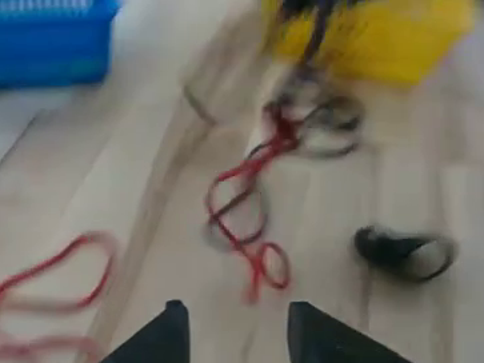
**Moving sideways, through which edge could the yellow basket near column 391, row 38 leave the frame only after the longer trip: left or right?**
left

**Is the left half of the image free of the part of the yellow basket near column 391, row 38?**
yes

